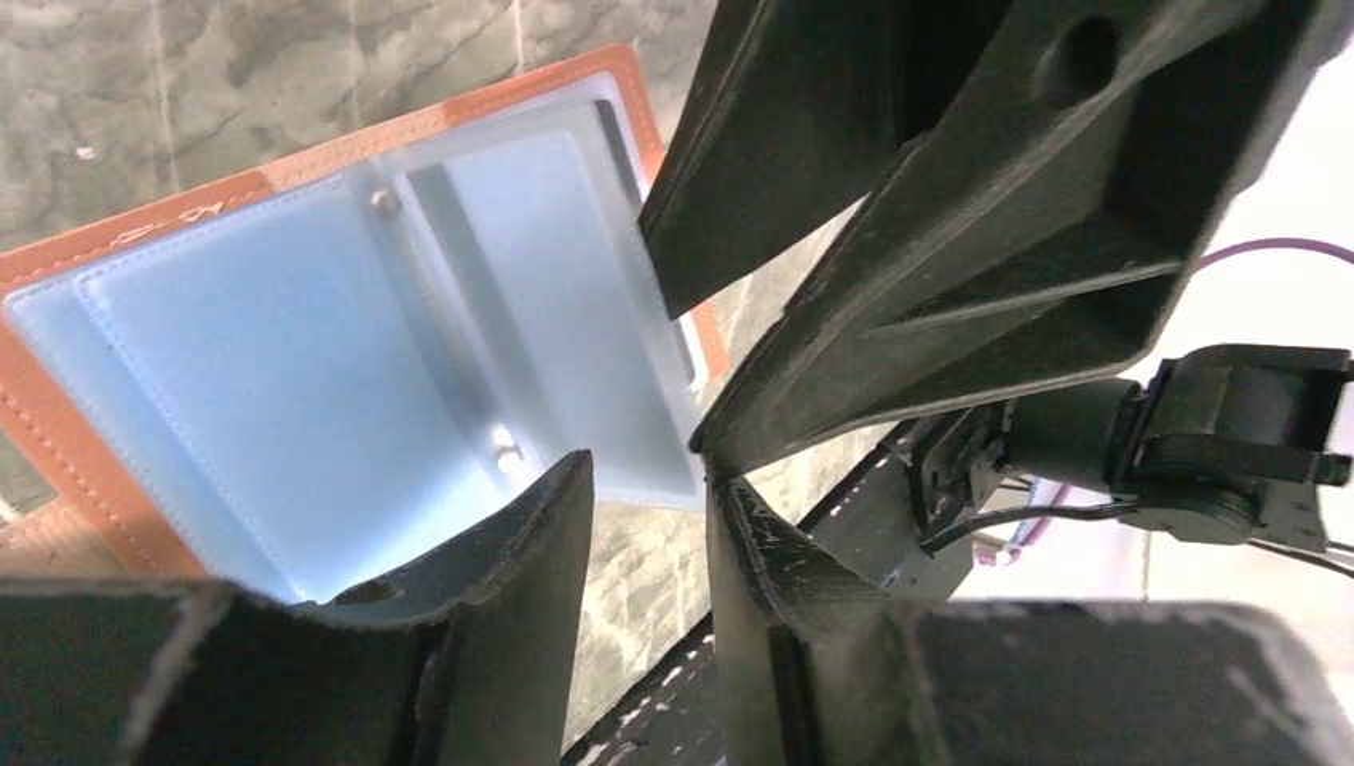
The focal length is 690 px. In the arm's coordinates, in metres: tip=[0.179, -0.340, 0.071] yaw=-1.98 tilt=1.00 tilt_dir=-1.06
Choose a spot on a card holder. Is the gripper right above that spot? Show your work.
Card holder: pixel (336, 363)
Where the gripper would land: (647, 468)
Gap right in the image ~ -0.046 m
Gap up in the image ~ 0.021 m
Image right, in the arm's axes = (cos(yaw), sin(yaw)) = (cos(-1.98), sin(-1.98)) = (-0.398, -0.917)
Image up, in the arm's axes = (-sin(yaw), cos(yaw)) = (0.917, -0.398)
Move = gap right * image right + gap up * image up = -0.046 * (-0.398, -0.917) + 0.021 * (0.917, -0.398) = (0.038, 0.034) m
Goal = tip + move = (0.179, -0.340) + (0.038, 0.034) = (0.217, -0.306) m
Distance to move = sqrt(0.038**2 + 0.034**2) = 0.051 m
Lined up (within 0.02 m)? 0.051 >= 0.02, so no
